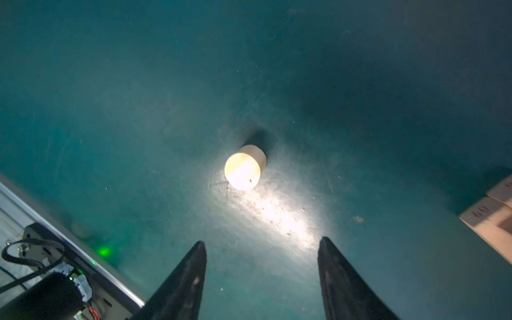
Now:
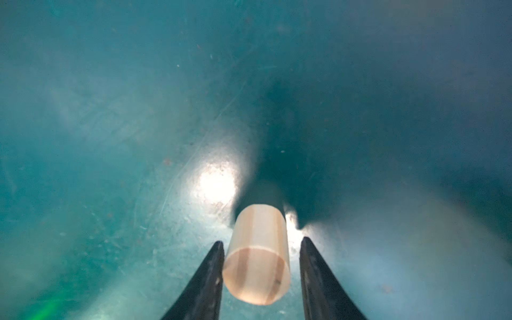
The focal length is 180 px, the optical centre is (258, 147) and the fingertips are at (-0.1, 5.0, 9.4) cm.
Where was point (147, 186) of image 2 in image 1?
[211, 141]
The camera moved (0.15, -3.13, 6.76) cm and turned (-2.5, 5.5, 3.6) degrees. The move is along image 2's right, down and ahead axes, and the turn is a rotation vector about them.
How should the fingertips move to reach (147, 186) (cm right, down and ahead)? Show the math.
Same point in image 1: (211, 141)
Lens distortion: small
Corrected for the turn = (211, 141) rotated by (2.5, -5.5, -3.6) degrees = (191, 136)
Parallax in y = 136 − 186 = -50 px
Pixels from centre = 136 − 147 = -11 px
Depth = (focal length × move down − pixels from centre × move ahead) / parallax = (180 × (-3.13) − (-11) × 6.76) / (-50) = (-563.4 − (-74.36)) / (-50) = -489.04 / (-50) = 9.8 cm
Right of the camera = (x − centre x) × depth / focal length = (147 − 258) × 9.8 / 180 = -6.0 cm
Down from the camera = (y − centre y) × depth / focal length = (186 − 147) × 9.8 / 180 = 2.1 cm
Offset = (right, down, depth) − fingertips = (-6.0, 2.1, 9.8) − (-0.1, 5.0, 9.4) = (-5.9, -2.9, 0.4) cm
If I closed now, would that point be between the fingertips? no
